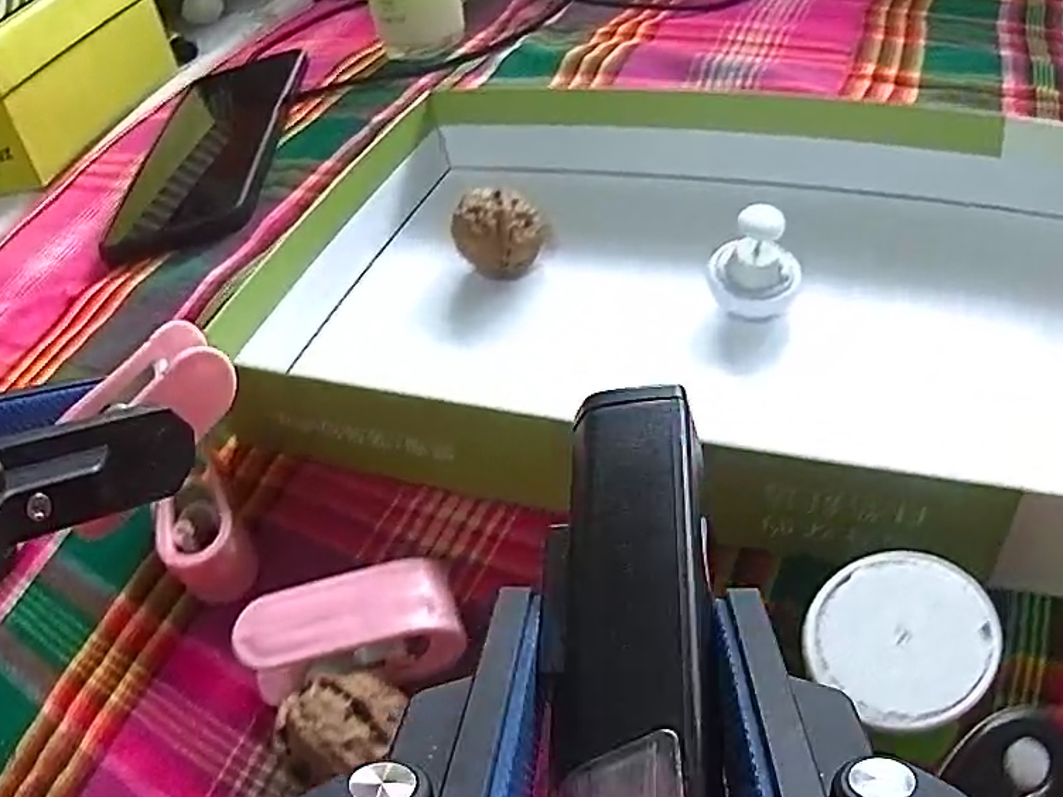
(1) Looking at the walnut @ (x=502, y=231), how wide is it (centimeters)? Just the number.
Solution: 3.0
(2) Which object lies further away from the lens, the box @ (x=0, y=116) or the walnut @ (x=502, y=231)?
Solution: box
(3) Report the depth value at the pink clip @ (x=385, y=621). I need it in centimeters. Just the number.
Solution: 16.6
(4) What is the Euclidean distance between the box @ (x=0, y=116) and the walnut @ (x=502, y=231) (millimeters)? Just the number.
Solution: 347
